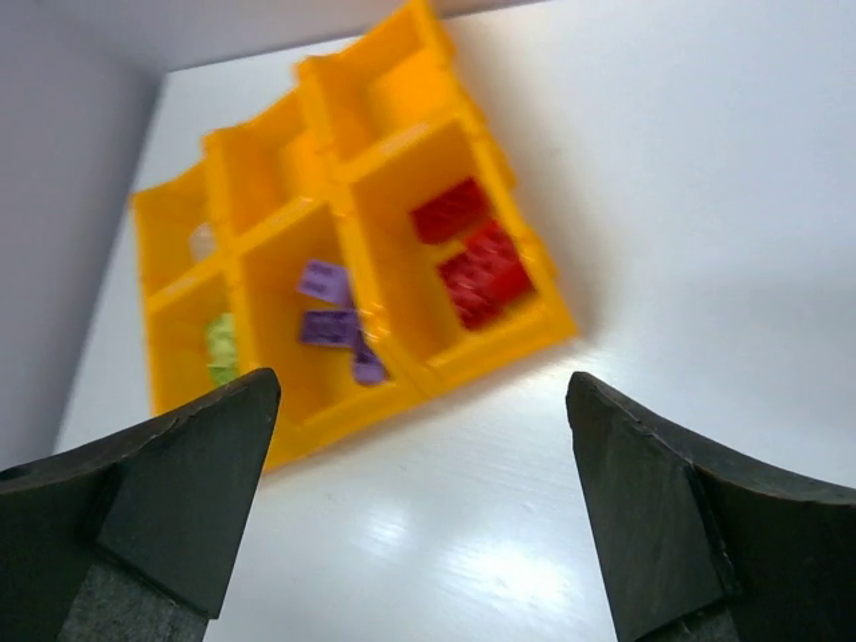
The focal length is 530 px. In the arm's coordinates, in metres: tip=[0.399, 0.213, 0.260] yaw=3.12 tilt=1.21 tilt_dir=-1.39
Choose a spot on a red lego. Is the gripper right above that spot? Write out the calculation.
Red lego: pixel (438, 220)
Spot straight below the gripper: (604, 434)
Error right in the picture: about -0.111 m
Error up in the picture: about 0.172 m
Picture right, in the arm's axes = (cos(yaw), sin(yaw)) = (cos(3.12), sin(3.12)) = (-1.000, 0.022)
Picture up, in the arm's axes = (-sin(yaw), cos(yaw)) = (-0.022, -1.000)
Move = error right * picture right + error up * picture up = -0.111 * (-1.000, 0.022) + 0.172 * (-0.022, -1.000) = (0.107, -0.174) m
Goal = tip + move = (0.399, 0.213) + (0.107, -0.174) = (0.506, 0.039) m
Length of the move = sqrt(0.107^2 + (-0.174)^2) = 0.204 m
Lined up (within 0.02 m)? 0.204 >= 0.02, so no
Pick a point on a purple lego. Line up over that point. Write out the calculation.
Purple lego: pixel (323, 281)
Spot straight below the gripper: (604, 434)
Error right in the picture: about -0.212 m
Error up in the picture: about 0.131 m
Picture right, in the arm's axes = (cos(yaw), sin(yaw)) = (cos(3.12), sin(3.12)) = (-1.000, 0.022)
Picture up, in the arm's axes = (-sin(yaw), cos(yaw)) = (-0.022, -1.000)
Move = error right * picture right + error up * picture up = -0.212 * (-1.000, 0.022) + 0.131 * (-0.022, -1.000) = (0.209, -0.136) m
Goal = tip + move = (0.399, 0.213) + (0.209, -0.136) = (0.608, 0.077) m
Length of the move = sqrt(0.209^2 + (-0.136)^2) = 0.249 m
Lined up already (within 0.02 m)? 0.249 >= 0.02, so no
